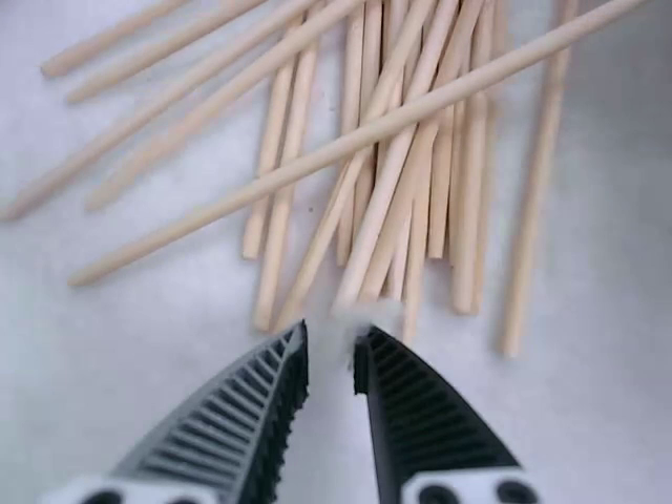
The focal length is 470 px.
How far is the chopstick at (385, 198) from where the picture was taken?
13.3 cm
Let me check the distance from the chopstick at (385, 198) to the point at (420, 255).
2.0 cm
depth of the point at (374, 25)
14.8 cm
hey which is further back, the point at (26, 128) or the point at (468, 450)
the point at (26, 128)
